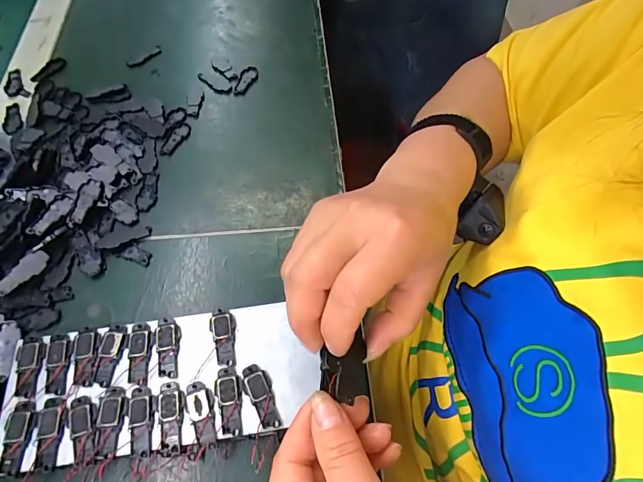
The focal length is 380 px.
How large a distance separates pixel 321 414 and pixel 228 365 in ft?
0.268

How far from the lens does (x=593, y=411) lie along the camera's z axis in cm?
18.5

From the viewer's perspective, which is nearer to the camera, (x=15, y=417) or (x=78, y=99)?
(x=15, y=417)

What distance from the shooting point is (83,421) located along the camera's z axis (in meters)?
0.228

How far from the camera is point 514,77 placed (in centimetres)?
29.6

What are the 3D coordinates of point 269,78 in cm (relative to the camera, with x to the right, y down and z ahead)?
(-5.5, -17.3, 40.5)

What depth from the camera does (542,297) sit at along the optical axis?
8.66 inches

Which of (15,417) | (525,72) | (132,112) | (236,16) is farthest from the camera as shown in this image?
(236,16)

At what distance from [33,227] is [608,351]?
1.262ft

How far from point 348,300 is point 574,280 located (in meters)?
0.133

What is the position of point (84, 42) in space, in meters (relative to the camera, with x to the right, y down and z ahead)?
(-0.266, -0.223, 0.428)

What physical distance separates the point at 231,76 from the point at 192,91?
43 mm

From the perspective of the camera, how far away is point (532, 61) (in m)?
0.284

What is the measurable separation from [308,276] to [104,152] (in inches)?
9.95

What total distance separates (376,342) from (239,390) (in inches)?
3.74

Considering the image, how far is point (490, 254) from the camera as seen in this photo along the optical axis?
0.257 m

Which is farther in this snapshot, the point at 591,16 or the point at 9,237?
the point at 9,237

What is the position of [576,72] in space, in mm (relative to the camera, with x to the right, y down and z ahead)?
(170, -112, 254)

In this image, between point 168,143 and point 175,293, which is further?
point 168,143

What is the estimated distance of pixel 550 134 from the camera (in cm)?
24.8

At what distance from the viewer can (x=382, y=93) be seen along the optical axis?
68.6cm

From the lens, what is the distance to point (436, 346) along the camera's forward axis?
0.294 meters

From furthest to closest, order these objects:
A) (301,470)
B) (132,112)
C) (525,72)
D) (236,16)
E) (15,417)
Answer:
(236,16) → (132,112) → (525,72) → (15,417) → (301,470)
